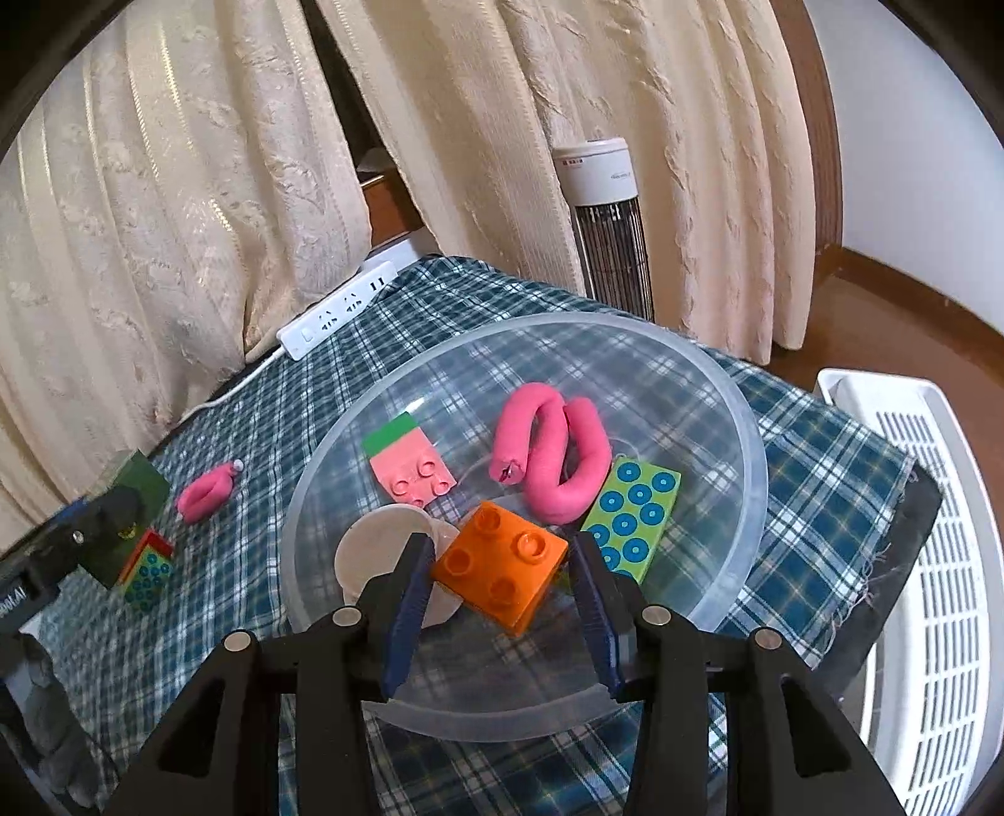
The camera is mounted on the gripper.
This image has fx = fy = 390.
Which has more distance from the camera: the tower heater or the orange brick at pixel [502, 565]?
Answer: tower heater
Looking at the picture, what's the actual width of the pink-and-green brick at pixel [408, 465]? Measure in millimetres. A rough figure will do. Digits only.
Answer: 33
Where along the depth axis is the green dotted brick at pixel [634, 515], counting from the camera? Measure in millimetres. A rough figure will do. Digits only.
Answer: 141
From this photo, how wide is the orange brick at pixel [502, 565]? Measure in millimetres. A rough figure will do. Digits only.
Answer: 32
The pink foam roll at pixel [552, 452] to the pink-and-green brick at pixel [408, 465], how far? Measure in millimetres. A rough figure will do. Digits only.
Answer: 69
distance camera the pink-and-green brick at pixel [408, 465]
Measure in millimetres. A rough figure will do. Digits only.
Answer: 182
